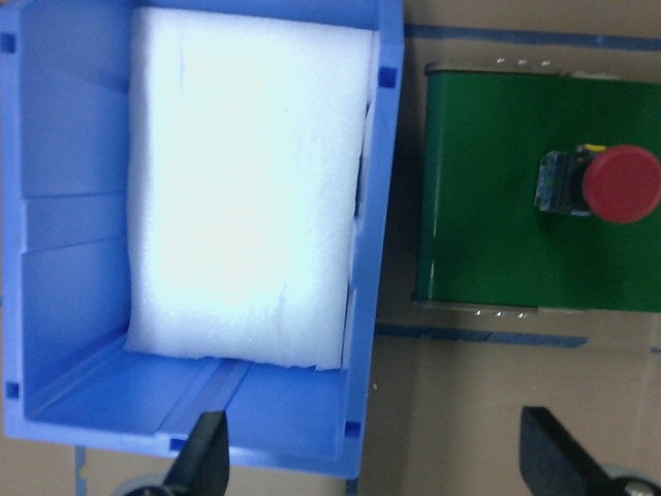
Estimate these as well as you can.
* **the spot at pixel x=521, y=196 → the spot at pixel x=576, y=49 length (inches):** 5.7
* **depth order the spot at pixel x=508, y=437 vs the spot at pixel x=521, y=196 - farther:** spot at pixel x=508, y=437
* **distance from camera to the spot at pixel x=576, y=49 (inches):** 14.1
* **the spot at pixel x=603, y=365 observed depth (inches):** 15.4
* **more distant: the spot at pixel x=30, y=457 or the spot at pixel x=470, y=29:** spot at pixel x=30, y=457
* **depth of the spot at pixel x=548, y=189 (inches):** 11.0
* **spatial distance the spot at pixel x=603, y=365 to the spot at pixel x=30, y=457 (inches):** 19.6
